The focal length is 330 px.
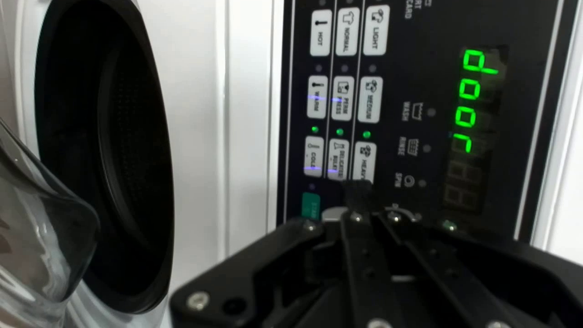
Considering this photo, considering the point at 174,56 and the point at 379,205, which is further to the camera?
the point at 174,56

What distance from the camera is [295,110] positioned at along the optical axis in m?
0.214

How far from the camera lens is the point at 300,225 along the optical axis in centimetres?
11.9

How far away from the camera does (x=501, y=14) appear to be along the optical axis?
0.495 ft

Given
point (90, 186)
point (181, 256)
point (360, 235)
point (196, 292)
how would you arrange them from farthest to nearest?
1. point (90, 186)
2. point (181, 256)
3. point (360, 235)
4. point (196, 292)

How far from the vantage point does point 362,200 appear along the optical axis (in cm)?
14.5

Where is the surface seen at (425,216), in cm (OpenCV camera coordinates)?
(7.0, 2.7, 17.9)

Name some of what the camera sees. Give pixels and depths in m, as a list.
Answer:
- display [469,100]: 0.162 m
- green START button [311,206]: 0.216 m

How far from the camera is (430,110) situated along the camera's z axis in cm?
17.2

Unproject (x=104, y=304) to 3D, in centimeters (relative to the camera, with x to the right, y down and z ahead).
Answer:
(-26.3, 19.2, 46.2)

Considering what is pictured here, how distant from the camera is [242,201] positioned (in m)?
0.250

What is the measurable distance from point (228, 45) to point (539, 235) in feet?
0.707

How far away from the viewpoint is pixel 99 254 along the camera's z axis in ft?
1.651

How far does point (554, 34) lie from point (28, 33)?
0.613m

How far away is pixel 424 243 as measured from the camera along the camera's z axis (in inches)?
4.05

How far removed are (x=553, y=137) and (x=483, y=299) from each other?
0.109 metres

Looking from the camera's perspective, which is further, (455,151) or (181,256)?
(181,256)

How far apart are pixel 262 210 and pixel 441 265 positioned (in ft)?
0.528
